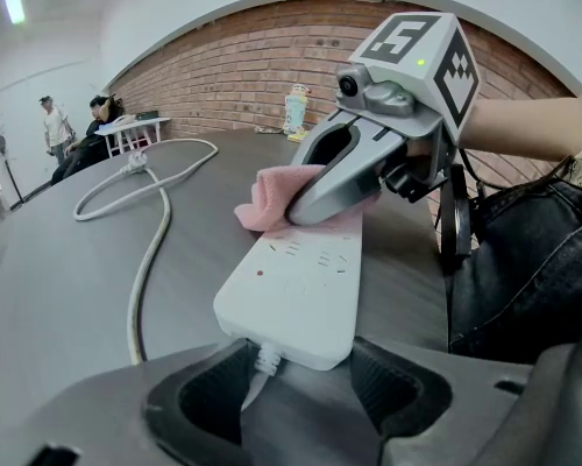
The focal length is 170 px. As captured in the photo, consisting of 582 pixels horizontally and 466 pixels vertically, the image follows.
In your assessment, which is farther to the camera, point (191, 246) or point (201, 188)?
point (201, 188)

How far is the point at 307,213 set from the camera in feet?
0.453

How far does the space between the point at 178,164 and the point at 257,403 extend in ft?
1.376

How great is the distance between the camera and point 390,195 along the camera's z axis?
36.3 cm

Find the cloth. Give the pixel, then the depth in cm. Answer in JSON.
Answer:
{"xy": [268, 205], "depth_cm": 12.9}

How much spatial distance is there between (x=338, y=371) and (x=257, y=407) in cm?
5.5

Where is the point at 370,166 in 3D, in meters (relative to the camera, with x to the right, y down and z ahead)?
(0.053, -0.046, 0.110)

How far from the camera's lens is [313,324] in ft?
0.290

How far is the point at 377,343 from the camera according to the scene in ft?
0.231

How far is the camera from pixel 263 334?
0.269ft

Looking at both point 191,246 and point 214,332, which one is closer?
point 214,332

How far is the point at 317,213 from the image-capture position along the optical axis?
13.9 cm

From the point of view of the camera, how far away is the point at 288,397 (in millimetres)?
76

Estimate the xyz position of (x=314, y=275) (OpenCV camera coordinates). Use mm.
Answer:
(16, 29, 116)

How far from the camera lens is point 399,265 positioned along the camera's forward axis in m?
0.181

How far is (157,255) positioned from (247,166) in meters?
0.267

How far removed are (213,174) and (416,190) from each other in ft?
1.035

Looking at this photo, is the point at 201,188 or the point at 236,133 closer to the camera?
the point at 201,188
